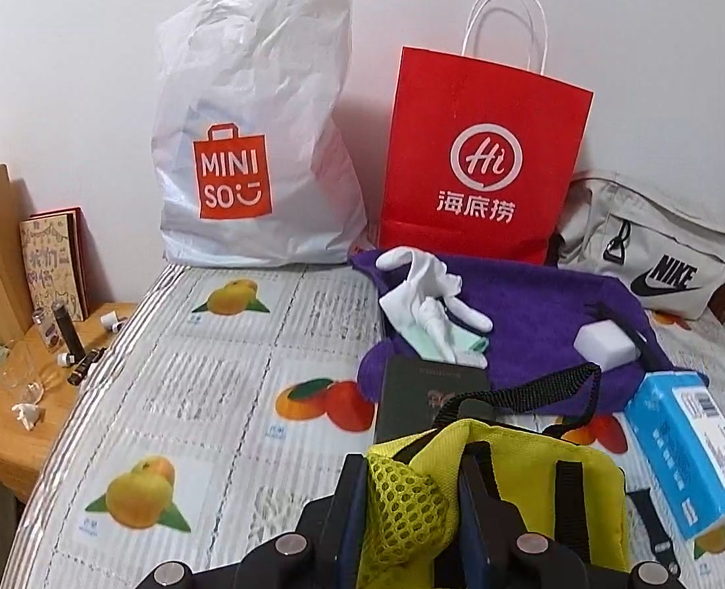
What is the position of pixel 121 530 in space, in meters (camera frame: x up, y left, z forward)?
(-0.154, 0.178, 0.212)

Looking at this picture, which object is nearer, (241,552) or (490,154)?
(241,552)

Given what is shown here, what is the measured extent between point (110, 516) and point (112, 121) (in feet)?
1.95

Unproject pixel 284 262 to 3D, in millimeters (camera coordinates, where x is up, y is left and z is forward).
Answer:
(39, 92, 474)

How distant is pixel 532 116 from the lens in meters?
0.41

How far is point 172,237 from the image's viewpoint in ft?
1.56

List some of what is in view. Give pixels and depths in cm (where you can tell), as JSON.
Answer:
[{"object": "yellow pouch", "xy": [520, 499]}, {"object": "red paper bag", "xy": [485, 157], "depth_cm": 44.6}, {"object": "purple cloth", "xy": [547, 316], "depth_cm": 45.6}, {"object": "white Miniso bag", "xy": [255, 170], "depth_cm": 38.7}, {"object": "dark box", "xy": [431, 398]}]

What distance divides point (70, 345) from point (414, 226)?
584mm

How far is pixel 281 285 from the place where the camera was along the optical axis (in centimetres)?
45.9

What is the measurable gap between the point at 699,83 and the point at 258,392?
793 mm

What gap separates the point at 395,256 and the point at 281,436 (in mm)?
209

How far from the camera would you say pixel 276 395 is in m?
0.33

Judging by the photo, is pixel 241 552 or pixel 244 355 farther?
pixel 244 355

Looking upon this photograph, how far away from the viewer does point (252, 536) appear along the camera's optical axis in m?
0.23

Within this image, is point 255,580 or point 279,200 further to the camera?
point 279,200

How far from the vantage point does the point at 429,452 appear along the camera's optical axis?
10.8 cm

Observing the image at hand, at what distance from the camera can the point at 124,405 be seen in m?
0.31

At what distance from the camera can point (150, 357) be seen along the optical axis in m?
0.36
